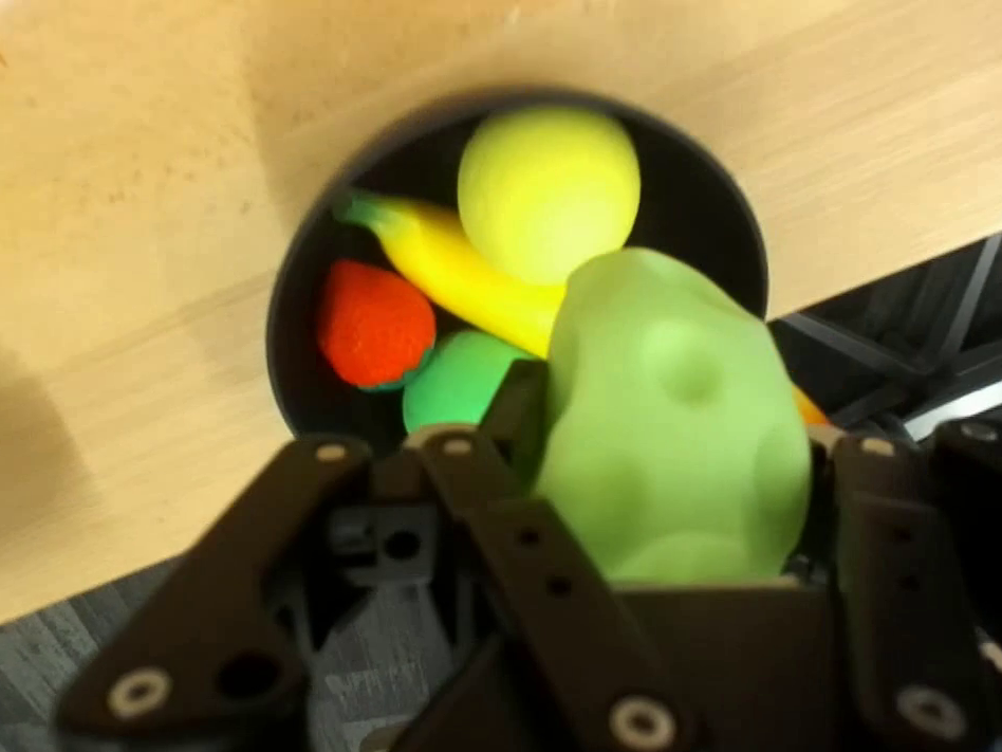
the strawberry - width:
4.6 cm
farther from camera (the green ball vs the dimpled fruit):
the green ball
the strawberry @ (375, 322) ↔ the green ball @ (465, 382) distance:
4.2 cm
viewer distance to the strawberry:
30.1 cm
